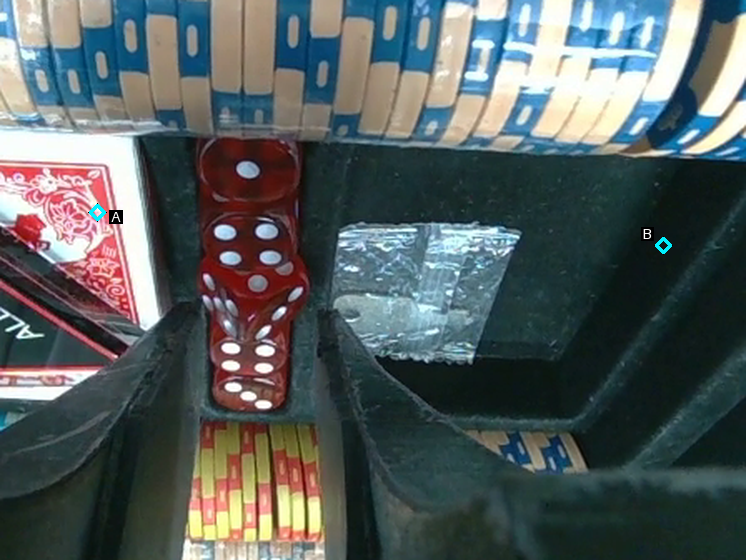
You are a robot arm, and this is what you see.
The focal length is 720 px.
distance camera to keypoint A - 4.9 inches
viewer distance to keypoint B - 5.7 inches
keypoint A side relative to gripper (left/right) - left
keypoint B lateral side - right
